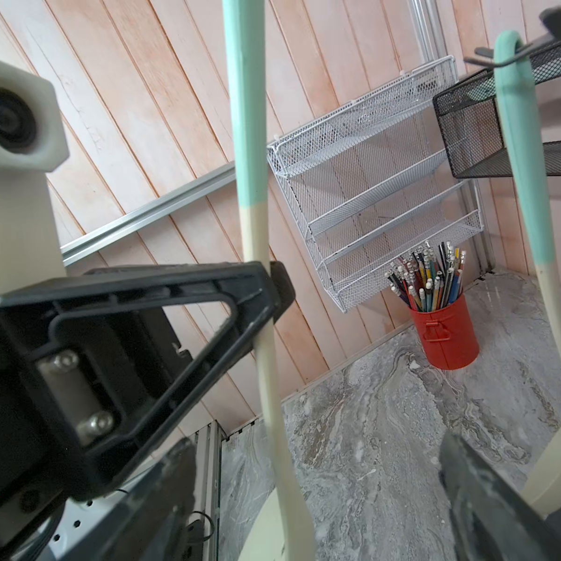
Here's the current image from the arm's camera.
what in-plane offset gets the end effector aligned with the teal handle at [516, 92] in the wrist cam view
right 3.4 in and up 3.7 in
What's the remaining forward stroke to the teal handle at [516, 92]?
3.9 in
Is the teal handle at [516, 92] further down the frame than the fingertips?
no
